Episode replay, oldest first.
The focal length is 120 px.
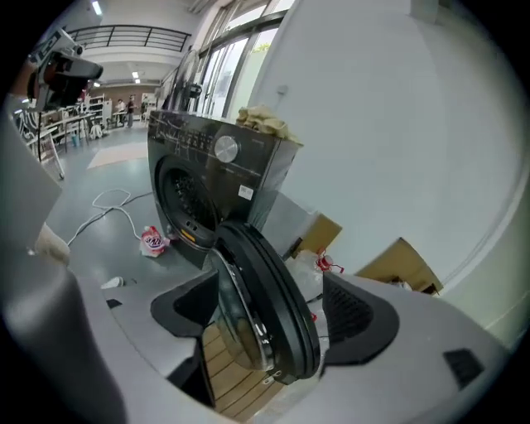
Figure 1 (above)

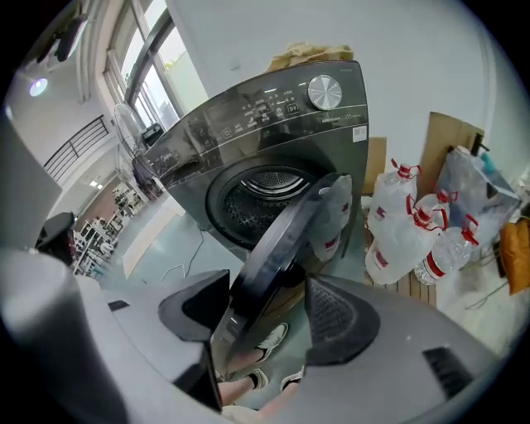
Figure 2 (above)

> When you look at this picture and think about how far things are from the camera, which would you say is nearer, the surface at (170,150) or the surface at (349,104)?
The surface at (349,104).
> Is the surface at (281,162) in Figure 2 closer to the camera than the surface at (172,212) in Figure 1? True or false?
True.
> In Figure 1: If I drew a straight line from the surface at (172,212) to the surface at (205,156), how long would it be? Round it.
Around 49 cm.
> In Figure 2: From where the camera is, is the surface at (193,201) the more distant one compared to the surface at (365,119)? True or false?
True.
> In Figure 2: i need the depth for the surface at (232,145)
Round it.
Around 25 cm.
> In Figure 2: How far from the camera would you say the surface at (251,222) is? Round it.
Around 56 cm.
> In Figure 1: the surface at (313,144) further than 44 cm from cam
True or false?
True.
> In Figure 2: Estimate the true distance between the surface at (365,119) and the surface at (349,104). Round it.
Around 6 cm.
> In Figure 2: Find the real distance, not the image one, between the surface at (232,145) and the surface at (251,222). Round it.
Around 37 cm.
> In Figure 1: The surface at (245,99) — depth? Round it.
Around 149 cm.
